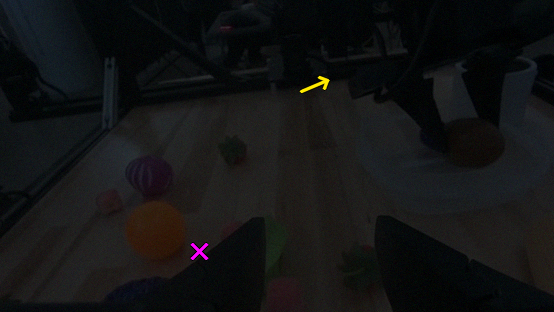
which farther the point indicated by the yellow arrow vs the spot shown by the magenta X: The point indicated by the yellow arrow
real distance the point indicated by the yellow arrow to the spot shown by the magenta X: 19.1 inches
